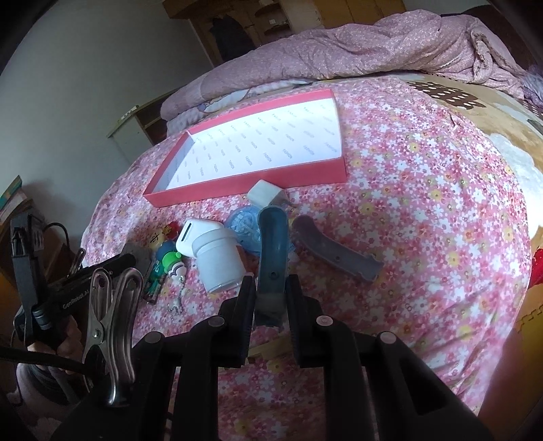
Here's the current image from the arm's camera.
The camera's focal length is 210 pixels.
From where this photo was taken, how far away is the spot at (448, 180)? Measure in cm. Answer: 13.9
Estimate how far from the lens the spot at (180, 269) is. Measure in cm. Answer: 19.7
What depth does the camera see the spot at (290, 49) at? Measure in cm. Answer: 58.8
